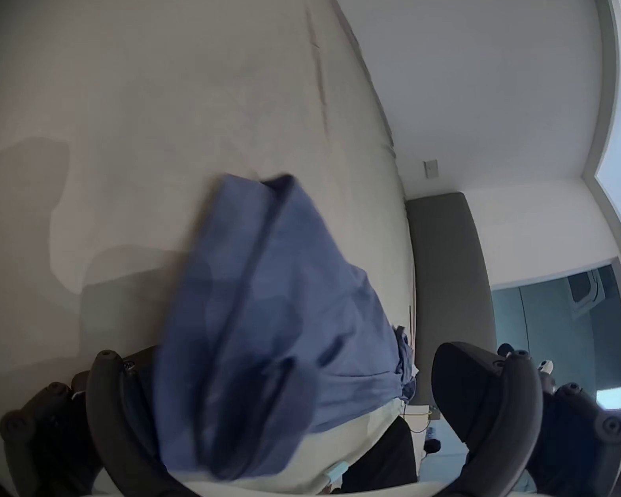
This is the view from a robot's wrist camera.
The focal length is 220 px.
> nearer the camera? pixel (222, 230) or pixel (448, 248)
Comparing how far pixel (222, 230) and pixel (448, 248) are from the camera, the nearer is pixel (222, 230).
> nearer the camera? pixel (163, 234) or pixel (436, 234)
Comparing how far pixel (163, 234) and pixel (436, 234) are from the camera, the nearer is pixel (163, 234).
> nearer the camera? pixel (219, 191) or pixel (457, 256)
Comparing how far pixel (219, 191) and pixel (457, 256) are from the camera, the nearer is pixel (219, 191).
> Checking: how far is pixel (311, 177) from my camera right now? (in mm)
Pixel (311, 177) lies at roughly 220 mm from the camera.
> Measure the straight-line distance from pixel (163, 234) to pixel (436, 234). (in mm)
The estimated distance from pixel (436, 234) to pixel (163, 234) is 1638 mm.
